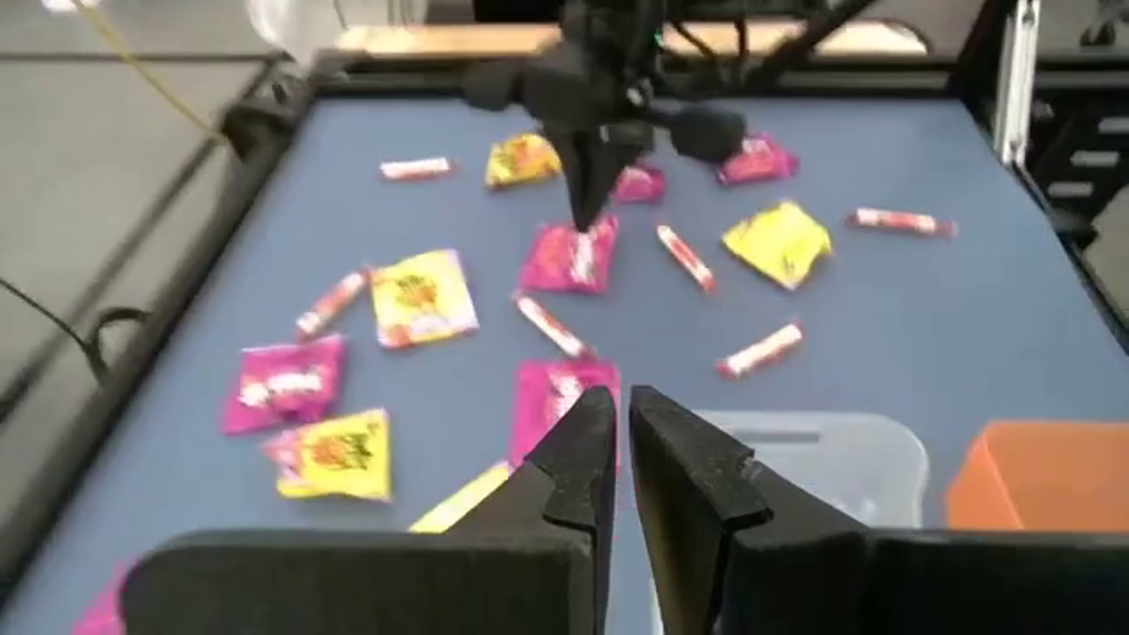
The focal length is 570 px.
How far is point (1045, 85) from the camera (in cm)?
60.2
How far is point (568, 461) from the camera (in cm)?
7.4
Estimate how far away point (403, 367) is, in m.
0.428
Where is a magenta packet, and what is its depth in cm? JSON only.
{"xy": [284, 394], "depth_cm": 40.7}
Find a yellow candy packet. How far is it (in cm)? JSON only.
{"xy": [523, 161], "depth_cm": 56.0}
